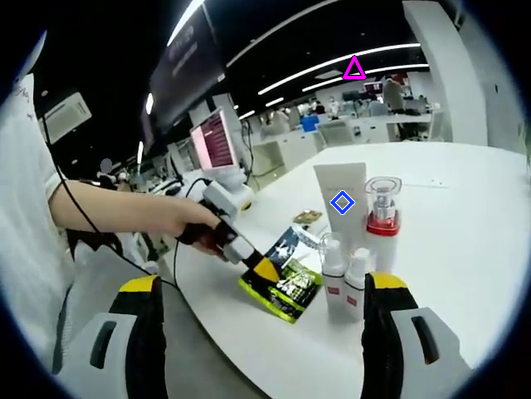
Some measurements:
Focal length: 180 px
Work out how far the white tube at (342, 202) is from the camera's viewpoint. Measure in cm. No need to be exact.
The estimated depth of the white tube at (342, 202) from the camera is 18 centimetres.

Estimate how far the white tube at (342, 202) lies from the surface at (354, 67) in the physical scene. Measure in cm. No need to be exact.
The estimated distance from the white tube at (342, 202) to the surface at (354, 67) is 592 centimetres.

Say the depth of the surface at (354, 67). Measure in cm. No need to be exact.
From where the picture was taken, the surface at (354, 67) is about 362 centimetres away.

